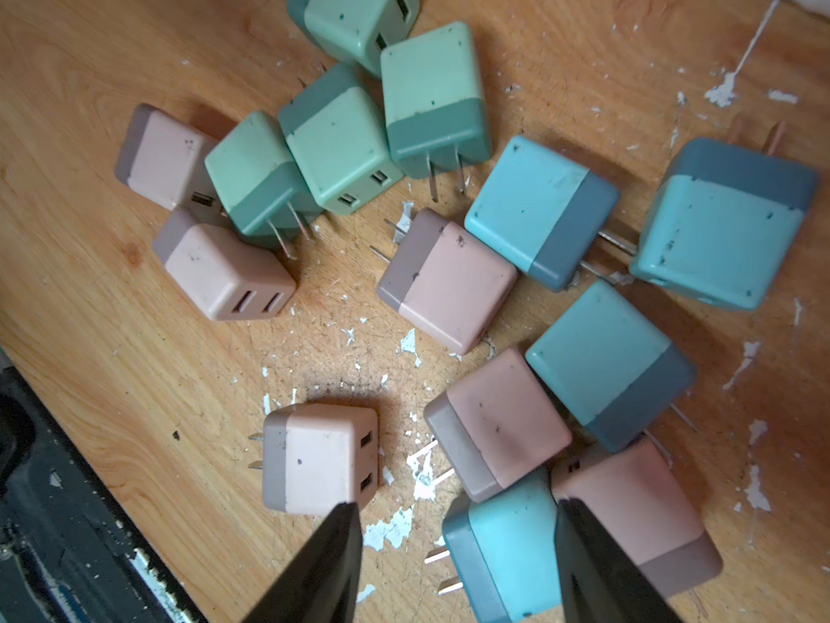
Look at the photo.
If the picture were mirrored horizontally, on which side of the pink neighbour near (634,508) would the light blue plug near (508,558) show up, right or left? right
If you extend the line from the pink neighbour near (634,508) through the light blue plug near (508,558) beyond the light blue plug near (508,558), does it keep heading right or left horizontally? left
